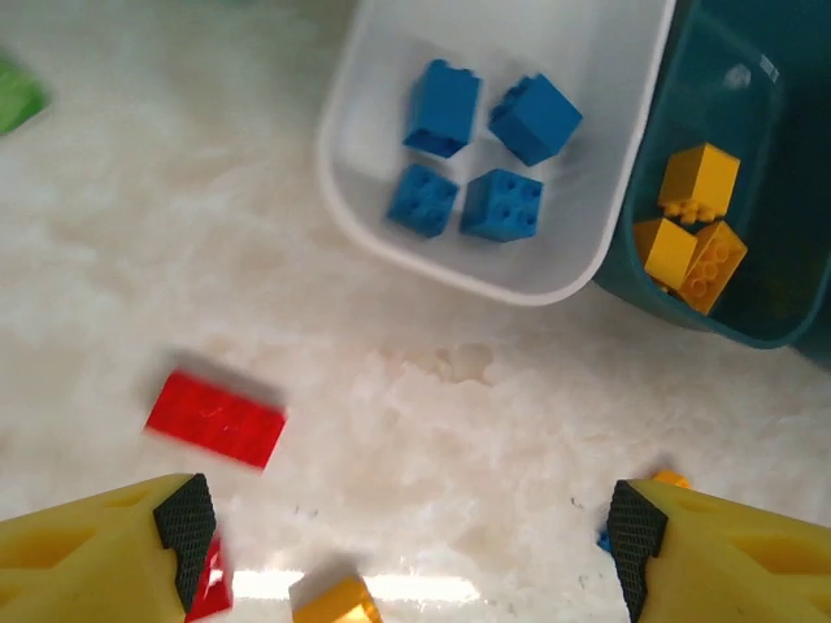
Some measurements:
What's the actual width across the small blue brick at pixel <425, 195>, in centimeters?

I'd say 3.4 cm.

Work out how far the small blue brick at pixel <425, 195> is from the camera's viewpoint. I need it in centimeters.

It's 28.9 cm away.

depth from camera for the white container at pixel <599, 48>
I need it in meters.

Around 0.332 m.

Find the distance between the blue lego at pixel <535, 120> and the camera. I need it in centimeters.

Somewhere near 29.8 cm.

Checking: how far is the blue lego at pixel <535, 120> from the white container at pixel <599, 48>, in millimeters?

Best guess: 86 mm.

